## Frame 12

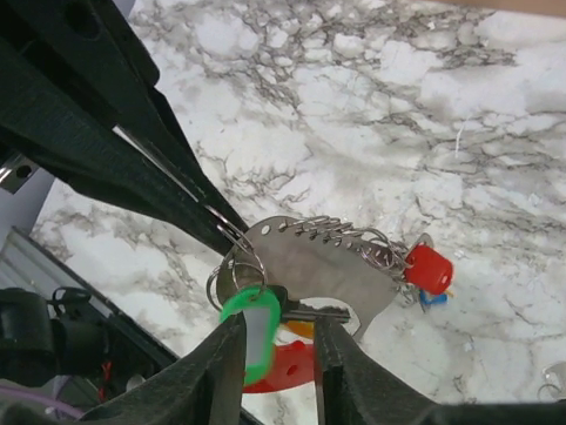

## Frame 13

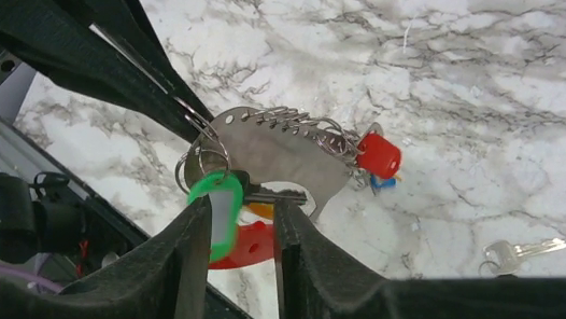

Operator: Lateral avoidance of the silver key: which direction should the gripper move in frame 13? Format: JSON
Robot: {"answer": "left"}
